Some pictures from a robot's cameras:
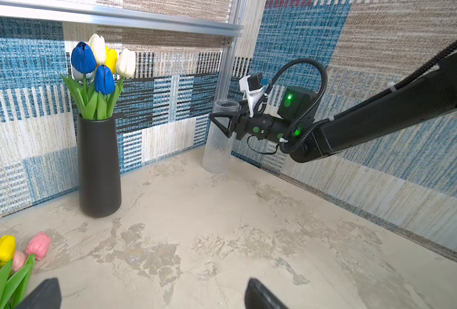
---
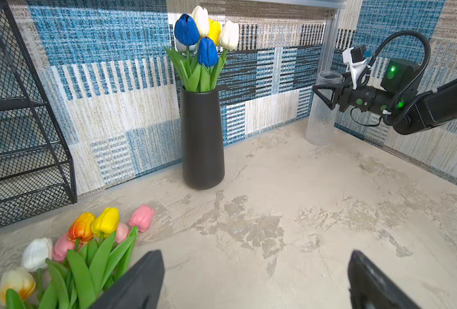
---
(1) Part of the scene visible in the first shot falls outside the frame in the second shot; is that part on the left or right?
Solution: right
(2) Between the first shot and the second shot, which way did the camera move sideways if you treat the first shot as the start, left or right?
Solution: left
